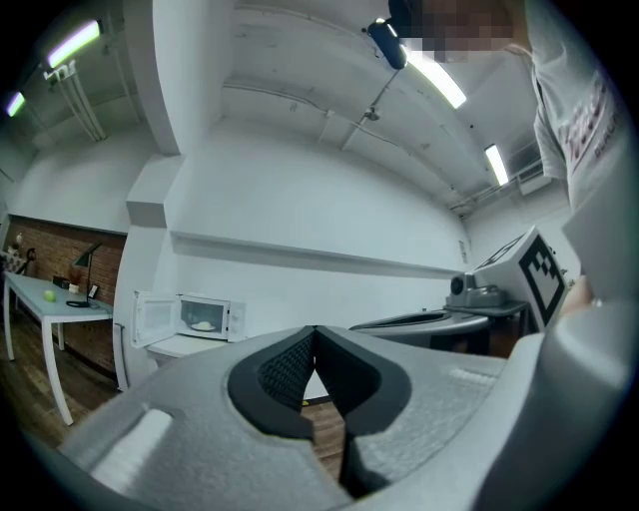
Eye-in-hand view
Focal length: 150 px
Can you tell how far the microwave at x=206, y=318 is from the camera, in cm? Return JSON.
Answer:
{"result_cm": 79.6}
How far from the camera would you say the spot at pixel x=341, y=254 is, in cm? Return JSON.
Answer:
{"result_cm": 146.3}
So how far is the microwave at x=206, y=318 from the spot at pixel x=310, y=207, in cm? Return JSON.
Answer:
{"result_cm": 128.6}
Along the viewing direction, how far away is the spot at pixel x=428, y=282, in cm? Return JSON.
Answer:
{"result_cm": 209.7}
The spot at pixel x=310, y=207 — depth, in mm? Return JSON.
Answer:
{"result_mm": 1469}
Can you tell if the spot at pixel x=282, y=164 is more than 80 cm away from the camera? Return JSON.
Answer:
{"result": true}
